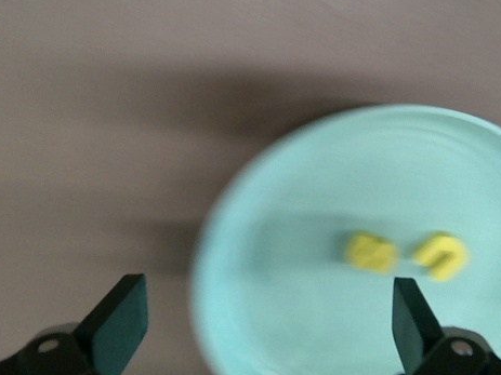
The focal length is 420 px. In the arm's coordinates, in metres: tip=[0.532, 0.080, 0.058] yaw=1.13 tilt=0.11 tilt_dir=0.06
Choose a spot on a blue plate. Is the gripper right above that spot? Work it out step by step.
Blue plate: at (290, 320)
Spot straight below the gripper: (273, 228)
Error right in the image ≈ 0.008 m
Error up in the image ≈ -0.057 m
Image right, in the arm's axes = (cos(yaw), sin(yaw)) = (cos(1.13), sin(1.13)) = (0.427, 0.904)
Image up, in the arm's axes = (-sin(yaw), cos(yaw)) = (-0.904, 0.427)
Move = error right × image right + error up × image up = 0.008 × (0.427, 0.904) + (-0.057) × (-0.904, 0.427) = (0.055, -0.017) m
New position = tip + move = (0.532, 0.080) + (0.055, -0.017) = (0.587, 0.063) m
Distance to move = √(0.055² + (-0.017)²) = 0.058 m
Lined up (within 0.02 m)? 0.058 ≥ 0.02, so no
